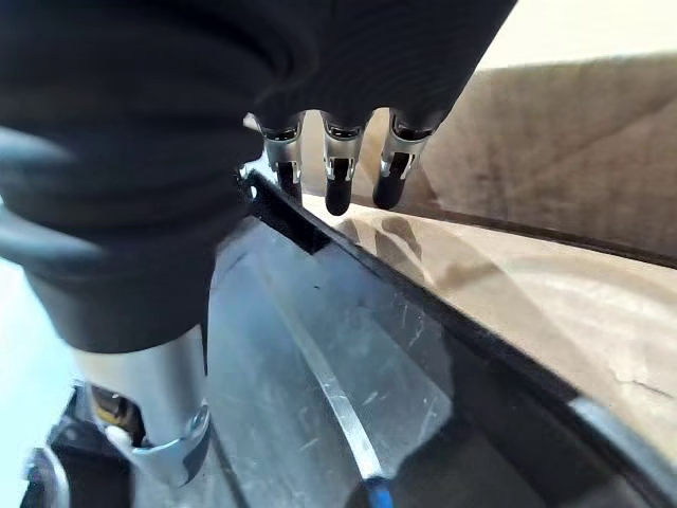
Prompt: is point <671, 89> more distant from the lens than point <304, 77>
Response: yes

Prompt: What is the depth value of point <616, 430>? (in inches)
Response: Roughly 3.3 inches.

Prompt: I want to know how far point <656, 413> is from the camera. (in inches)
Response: Around 3.8 inches.

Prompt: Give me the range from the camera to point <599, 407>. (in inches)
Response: 3.6 inches, roughly.

